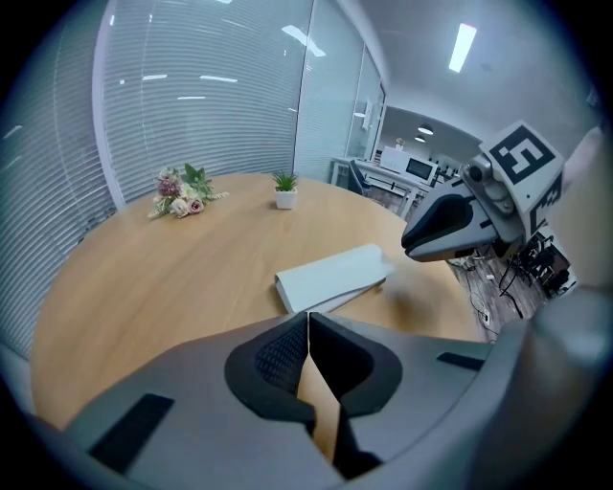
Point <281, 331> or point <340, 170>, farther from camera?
point <340, 170>
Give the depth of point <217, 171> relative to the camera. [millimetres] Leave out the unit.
638
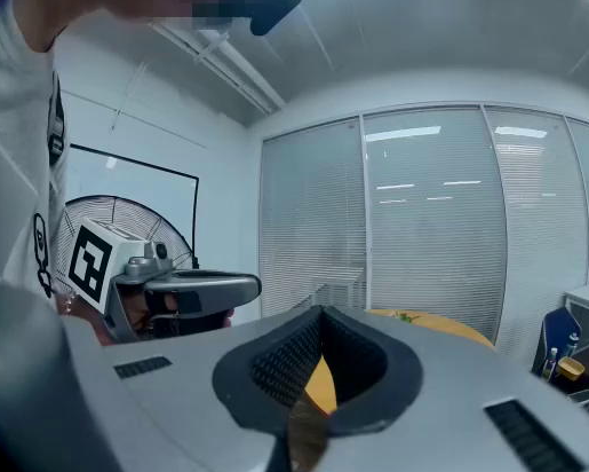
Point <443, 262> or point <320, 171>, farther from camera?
point <320, 171>
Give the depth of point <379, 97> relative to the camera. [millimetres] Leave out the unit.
1180
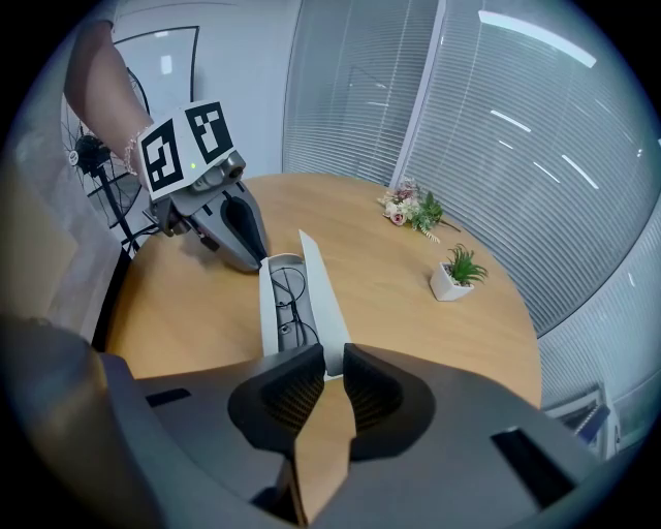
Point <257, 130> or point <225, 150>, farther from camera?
point <257, 130>
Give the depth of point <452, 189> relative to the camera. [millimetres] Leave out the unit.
538
